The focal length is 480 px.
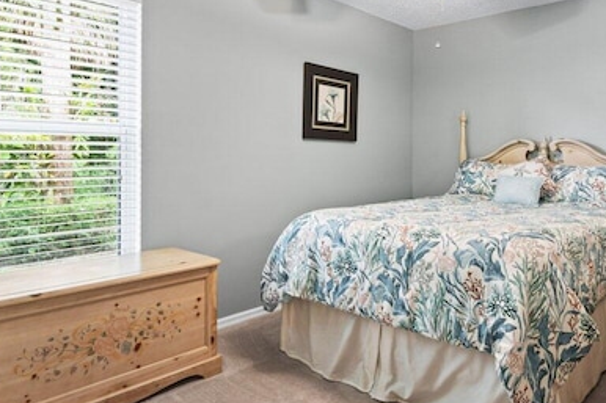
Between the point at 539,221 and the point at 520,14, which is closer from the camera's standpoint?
the point at 539,221

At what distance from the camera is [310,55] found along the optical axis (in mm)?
3831

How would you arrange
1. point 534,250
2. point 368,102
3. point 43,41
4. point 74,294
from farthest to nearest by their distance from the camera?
point 368,102, point 43,41, point 74,294, point 534,250

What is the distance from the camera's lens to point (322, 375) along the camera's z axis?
2.63 m

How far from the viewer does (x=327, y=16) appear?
155 inches

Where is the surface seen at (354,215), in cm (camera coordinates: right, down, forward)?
(29, 8, 266)

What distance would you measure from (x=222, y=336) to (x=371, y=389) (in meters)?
1.20

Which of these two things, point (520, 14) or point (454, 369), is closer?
point (454, 369)

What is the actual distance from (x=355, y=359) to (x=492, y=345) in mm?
863

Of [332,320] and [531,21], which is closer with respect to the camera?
[332,320]

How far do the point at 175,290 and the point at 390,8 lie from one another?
3037 millimetres

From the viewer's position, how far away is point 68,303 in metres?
2.24

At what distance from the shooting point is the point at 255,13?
3.45 metres

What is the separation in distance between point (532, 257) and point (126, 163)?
90.9 inches

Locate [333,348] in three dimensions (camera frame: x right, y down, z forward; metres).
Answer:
(0.18, 0.78, 2.61)

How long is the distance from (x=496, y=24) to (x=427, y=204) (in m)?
2.04

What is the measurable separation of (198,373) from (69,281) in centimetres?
79

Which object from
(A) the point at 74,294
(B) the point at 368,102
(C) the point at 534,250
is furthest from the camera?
(B) the point at 368,102

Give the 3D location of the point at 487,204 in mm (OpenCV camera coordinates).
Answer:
(1339, 25, 3317)

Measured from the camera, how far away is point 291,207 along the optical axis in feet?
12.6

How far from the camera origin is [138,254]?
2855 mm

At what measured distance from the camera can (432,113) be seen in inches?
185

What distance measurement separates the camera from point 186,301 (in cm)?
260
